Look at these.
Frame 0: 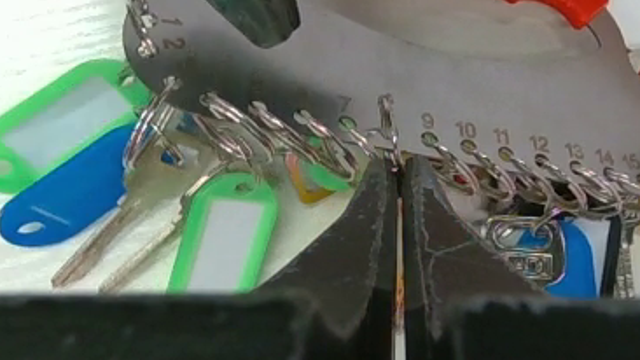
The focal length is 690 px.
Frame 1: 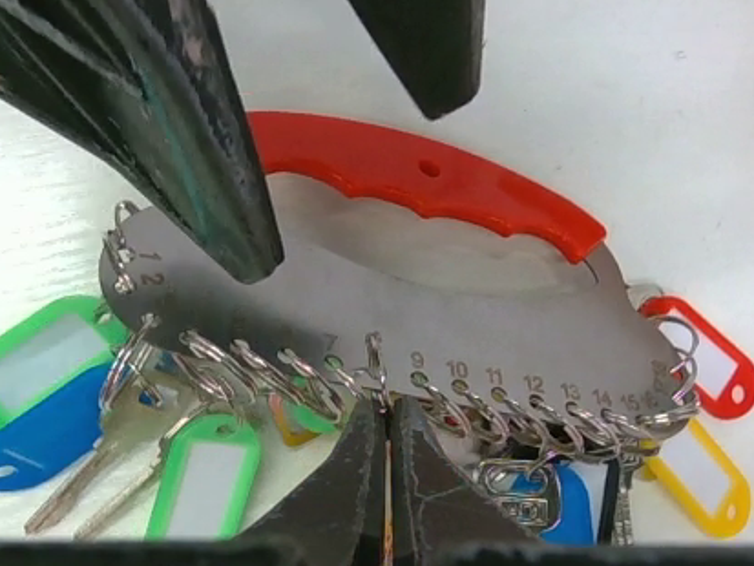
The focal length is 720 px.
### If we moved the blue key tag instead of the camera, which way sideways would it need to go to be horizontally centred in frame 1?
Right.

